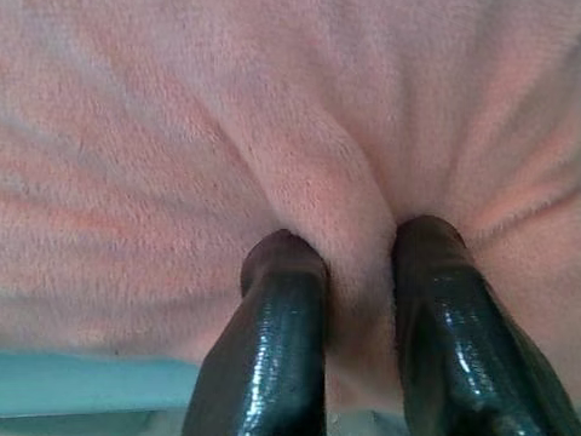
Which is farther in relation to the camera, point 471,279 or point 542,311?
point 542,311

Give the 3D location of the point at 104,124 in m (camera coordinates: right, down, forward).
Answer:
(-0.034, -0.017, 0.091)

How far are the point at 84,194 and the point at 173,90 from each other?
1.15 inches

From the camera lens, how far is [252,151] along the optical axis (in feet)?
0.28

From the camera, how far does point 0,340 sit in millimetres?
117

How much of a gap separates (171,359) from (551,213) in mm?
92

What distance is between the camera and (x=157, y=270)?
102mm

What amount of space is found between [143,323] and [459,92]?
80 mm

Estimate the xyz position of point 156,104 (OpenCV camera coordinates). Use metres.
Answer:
(-0.023, -0.020, 0.087)

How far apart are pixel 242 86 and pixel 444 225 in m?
0.04

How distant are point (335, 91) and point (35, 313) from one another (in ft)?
0.26

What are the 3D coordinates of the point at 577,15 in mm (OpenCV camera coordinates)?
(52, -37, 86)

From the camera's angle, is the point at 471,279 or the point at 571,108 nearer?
the point at 471,279

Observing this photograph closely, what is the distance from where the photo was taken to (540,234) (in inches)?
3.95

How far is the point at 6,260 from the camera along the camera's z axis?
10.4cm

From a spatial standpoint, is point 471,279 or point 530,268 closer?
point 471,279

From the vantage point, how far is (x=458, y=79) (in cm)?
8.8

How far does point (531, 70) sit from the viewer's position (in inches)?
3.52

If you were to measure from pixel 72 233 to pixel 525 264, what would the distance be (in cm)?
9.2

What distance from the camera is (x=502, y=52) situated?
0.286ft

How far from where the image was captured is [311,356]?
62mm
